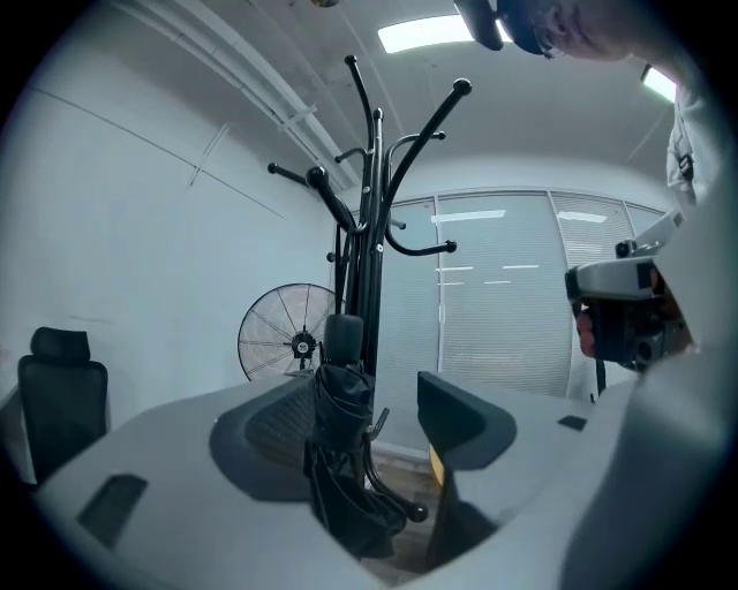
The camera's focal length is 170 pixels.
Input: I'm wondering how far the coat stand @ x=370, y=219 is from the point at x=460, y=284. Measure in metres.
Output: around 1.26 m
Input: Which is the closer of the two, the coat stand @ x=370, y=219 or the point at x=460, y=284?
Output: the coat stand @ x=370, y=219
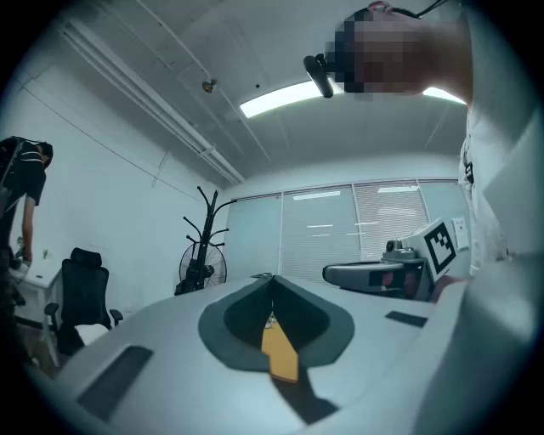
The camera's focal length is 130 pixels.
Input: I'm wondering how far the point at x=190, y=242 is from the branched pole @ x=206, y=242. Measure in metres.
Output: around 1.45 m
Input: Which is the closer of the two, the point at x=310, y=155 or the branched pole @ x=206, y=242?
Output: the branched pole @ x=206, y=242
